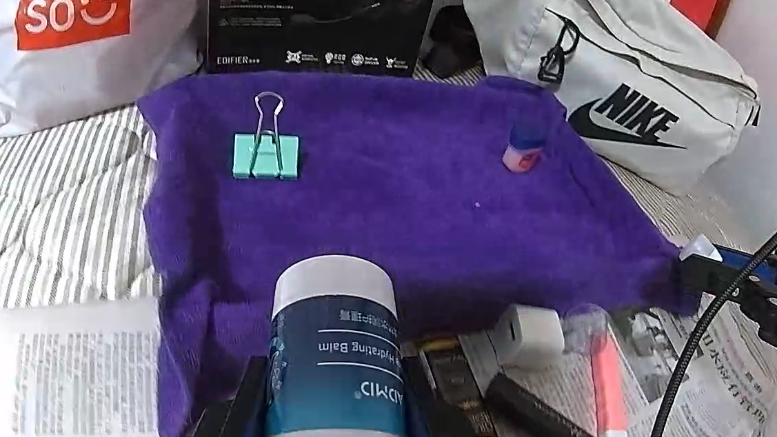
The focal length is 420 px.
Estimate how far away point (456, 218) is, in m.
0.270
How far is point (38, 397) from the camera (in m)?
0.156
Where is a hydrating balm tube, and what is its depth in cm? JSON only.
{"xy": [333, 389], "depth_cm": 8.9}
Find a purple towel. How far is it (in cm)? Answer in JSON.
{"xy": [396, 210], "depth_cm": 26.6}
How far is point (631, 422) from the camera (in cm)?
19.0
